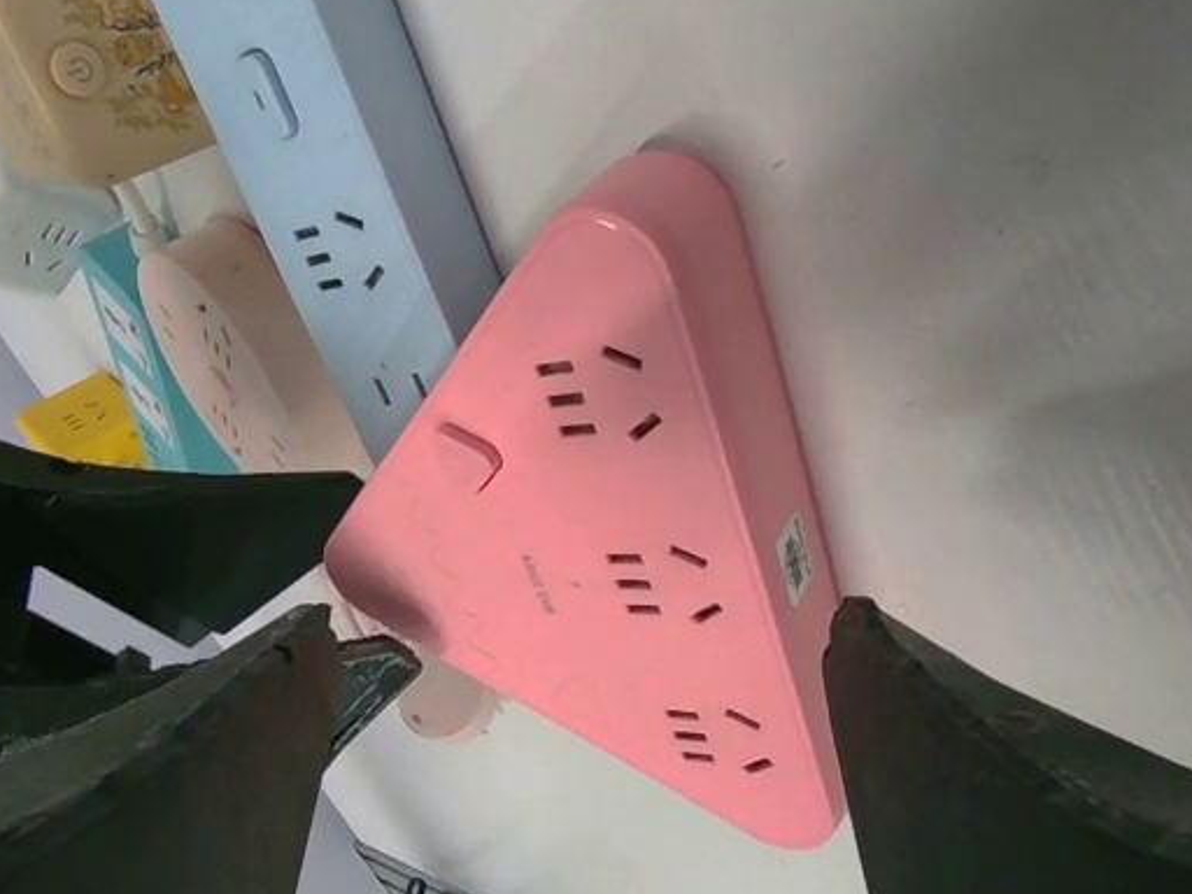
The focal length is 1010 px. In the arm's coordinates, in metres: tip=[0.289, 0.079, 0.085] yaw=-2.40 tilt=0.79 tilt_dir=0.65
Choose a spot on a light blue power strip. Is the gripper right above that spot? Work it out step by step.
Light blue power strip: at (278, 8)
Going straight down, the gripper lands at: (851, 402)
Gap right in the image ≈ -0.126 m
Gap up in the image ≈ 0.044 m
Image right, in the arm's axes = (cos(yaw), sin(yaw)) = (cos(-2.40), sin(-2.40)) = (-0.737, -0.675)
Image up, in the arm's axes = (-sin(yaw), cos(yaw)) = (0.675, -0.737)
Move = gap right × image right + gap up × image up = -0.126 × (-0.737, -0.675) + 0.044 × (0.675, -0.737) = (0.123, 0.053) m
Target = tip + move = (0.289, 0.079) + (0.123, 0.053) = (0.412, 0.132) m
Distance to move = √(0.123² + 0.053²) = 0.134 m
Lined up (within 0.02 m)? 0.134 ≥ 0.02, so no
